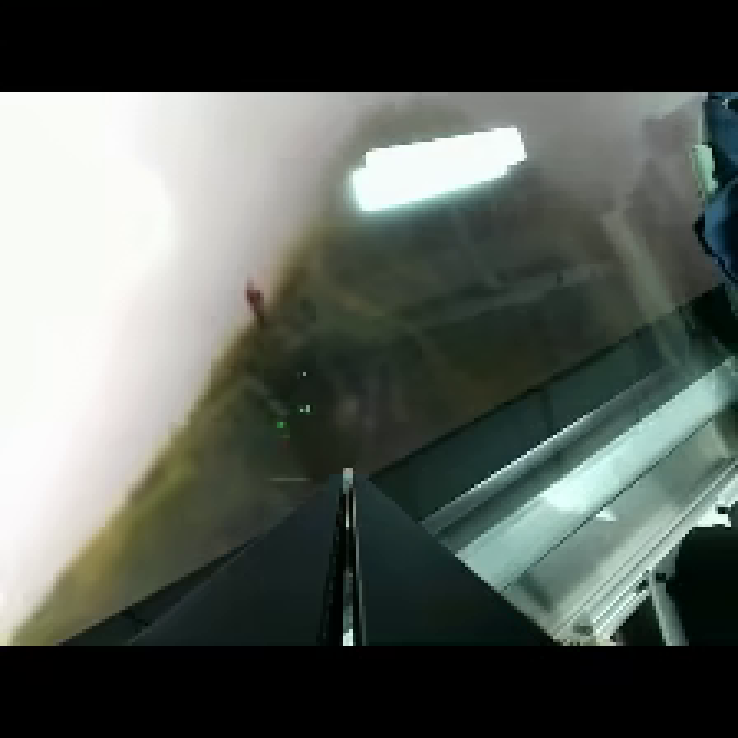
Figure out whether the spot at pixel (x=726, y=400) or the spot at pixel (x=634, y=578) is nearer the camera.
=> The closer one is the spot at pixel (x=634, y=578).
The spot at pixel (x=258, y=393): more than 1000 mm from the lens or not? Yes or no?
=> no
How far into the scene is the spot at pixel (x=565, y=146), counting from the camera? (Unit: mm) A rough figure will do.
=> That's 643 mm.
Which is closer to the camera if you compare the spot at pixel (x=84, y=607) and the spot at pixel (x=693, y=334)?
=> Should be the spot at pixel (x=84, y=607).
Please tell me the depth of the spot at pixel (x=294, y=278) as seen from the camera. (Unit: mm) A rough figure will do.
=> Its depth is about 443 mm.
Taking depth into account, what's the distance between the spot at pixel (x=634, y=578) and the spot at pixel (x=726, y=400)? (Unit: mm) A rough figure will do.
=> Around 265 mm, point to point.
